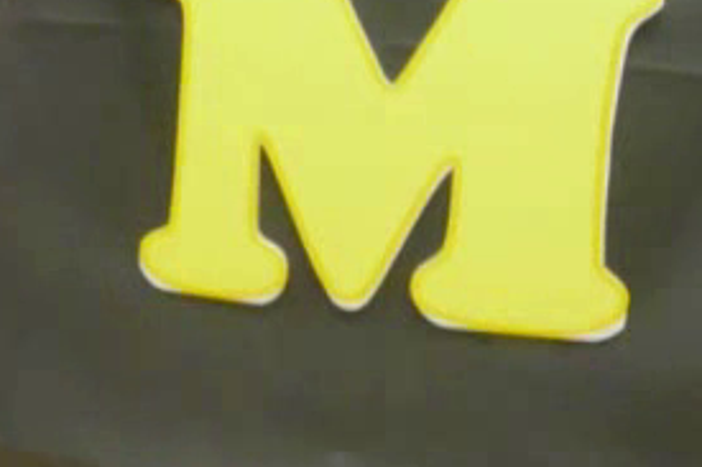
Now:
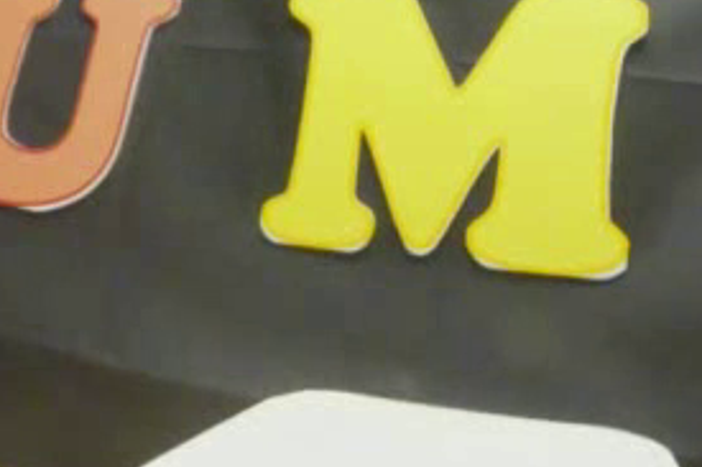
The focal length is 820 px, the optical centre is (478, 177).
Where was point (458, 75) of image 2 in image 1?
[391, 61]
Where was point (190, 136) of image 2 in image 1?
[40, 146]
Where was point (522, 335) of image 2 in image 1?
[489, 411]
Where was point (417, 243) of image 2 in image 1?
[346, 293]
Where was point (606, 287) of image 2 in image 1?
[597, 351]
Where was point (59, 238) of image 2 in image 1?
out of view
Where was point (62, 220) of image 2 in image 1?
out of view
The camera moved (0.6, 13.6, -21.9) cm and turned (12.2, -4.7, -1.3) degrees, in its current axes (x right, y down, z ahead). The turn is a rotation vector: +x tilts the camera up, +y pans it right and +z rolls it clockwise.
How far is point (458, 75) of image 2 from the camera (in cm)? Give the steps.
Same point in image 1: (391, 61)
Lens distortion: too large to triangulate
Depth ≈ 75.3 cm
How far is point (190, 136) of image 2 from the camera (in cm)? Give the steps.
Same point in image 1: (40, 146)
Lens distortion: too large to triangulate
Depth ≈ 78.0 cm
